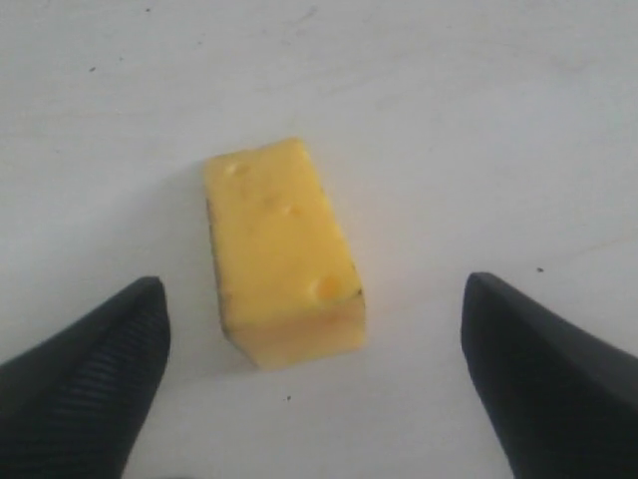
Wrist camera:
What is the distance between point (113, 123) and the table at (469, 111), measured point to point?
About 12.1 cm apart.

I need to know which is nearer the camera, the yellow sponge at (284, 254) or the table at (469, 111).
The yellow sponge sits closer.

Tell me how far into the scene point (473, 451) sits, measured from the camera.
The camera is 14.8 cm from point (473, 451).

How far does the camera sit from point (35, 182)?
16.5 cm, roughly.

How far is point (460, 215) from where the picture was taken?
Maybe 16.1 cm.

